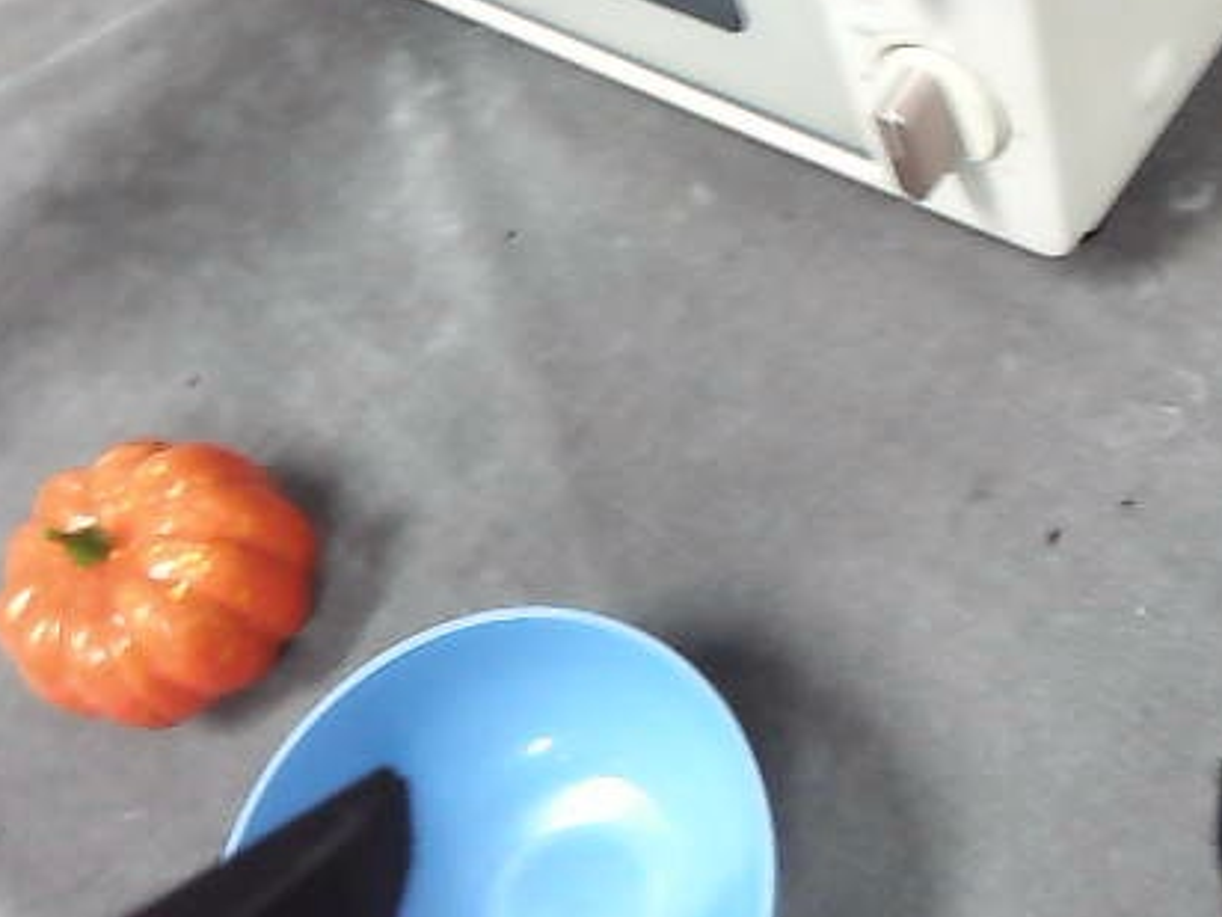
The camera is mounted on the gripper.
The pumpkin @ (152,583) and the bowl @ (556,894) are 140 mm apart.
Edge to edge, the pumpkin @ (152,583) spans 88 mm.
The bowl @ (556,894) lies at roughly 345 mm from the camera.
